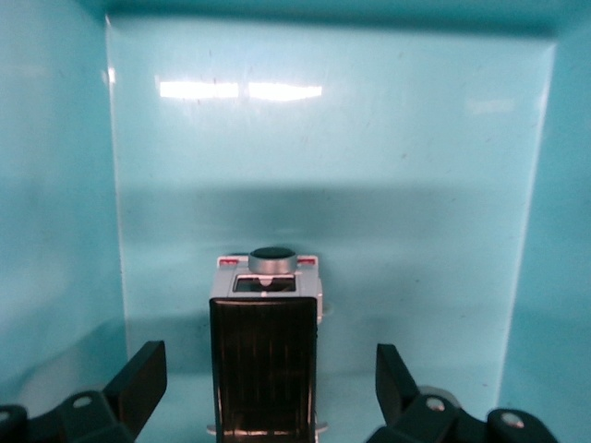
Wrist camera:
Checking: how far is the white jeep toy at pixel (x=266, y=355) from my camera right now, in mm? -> Roughly 141 mm.
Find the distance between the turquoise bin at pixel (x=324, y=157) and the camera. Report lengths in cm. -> Roughly 18 cm.
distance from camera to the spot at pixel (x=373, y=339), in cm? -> Roughly 20 cm.
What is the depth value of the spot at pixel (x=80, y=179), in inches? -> Roughly 6 in.
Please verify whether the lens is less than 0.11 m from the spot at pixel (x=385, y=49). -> Nope.
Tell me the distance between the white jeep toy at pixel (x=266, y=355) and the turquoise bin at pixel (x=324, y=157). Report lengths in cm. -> Roughly 10 cm.
